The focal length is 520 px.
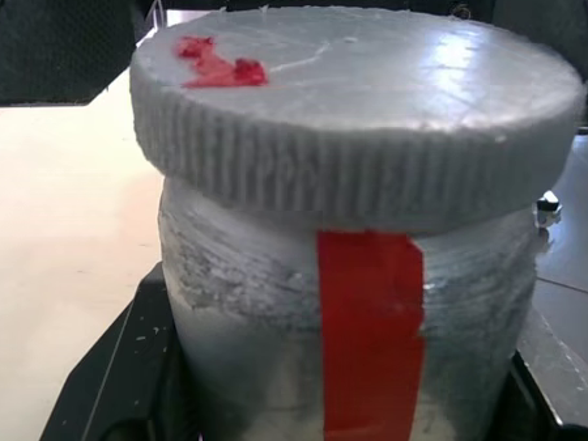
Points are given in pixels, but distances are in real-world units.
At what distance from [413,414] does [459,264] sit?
0.018 metres

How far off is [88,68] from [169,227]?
4.2 cm

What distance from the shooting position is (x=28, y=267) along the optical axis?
0.917 feet

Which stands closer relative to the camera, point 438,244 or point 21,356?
point 438,244

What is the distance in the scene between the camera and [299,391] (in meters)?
0.057

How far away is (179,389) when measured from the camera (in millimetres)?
65

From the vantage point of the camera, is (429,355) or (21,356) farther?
(21,356)

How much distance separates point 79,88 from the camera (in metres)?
0.084

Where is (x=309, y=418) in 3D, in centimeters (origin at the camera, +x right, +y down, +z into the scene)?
(0.2, 2.2, 5.8)

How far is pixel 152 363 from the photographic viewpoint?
0.201 feet

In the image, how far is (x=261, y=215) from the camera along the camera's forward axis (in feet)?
0.174

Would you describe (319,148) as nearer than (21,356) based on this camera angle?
Yes

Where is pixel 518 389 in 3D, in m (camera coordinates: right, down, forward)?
(0.026, 0.020, 0.061)

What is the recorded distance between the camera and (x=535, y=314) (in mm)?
69

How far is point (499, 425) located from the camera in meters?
0.065

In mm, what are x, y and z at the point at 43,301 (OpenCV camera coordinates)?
(-126, 41, 255)

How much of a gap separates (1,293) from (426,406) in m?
0.262

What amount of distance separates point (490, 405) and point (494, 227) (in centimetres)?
2.3

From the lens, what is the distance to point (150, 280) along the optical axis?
0.238 ft
